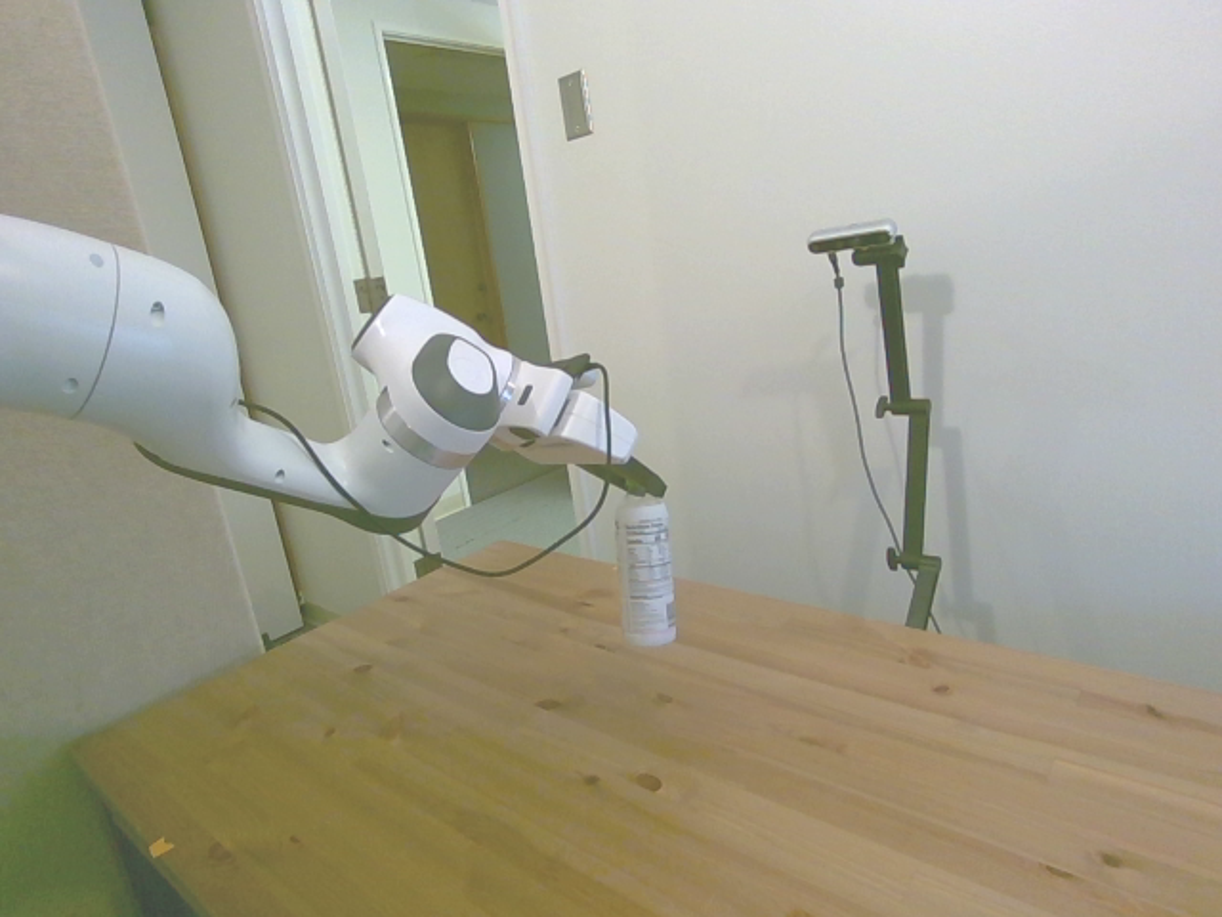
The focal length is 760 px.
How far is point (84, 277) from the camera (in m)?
0.42
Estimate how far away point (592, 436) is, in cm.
69.5
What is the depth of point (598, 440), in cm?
69.7
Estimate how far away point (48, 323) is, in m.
0.40
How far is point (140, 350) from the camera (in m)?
0.44
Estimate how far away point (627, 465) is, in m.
0.79
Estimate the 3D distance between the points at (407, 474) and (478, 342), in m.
0.15
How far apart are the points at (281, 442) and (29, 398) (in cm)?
19.5
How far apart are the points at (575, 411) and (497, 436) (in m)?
0.09
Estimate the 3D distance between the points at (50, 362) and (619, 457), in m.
0.43
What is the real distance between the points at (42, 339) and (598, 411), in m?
0.42
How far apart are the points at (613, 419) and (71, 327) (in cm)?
41.8
